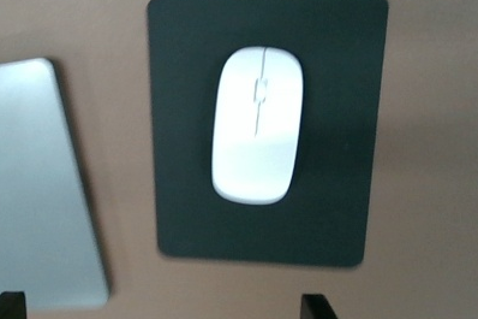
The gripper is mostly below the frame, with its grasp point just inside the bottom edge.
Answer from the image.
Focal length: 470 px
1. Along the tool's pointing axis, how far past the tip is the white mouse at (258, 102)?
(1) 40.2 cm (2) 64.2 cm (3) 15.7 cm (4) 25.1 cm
3
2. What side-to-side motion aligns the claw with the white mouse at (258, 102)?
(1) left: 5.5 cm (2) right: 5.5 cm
2
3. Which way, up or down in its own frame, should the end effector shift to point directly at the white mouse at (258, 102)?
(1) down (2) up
2
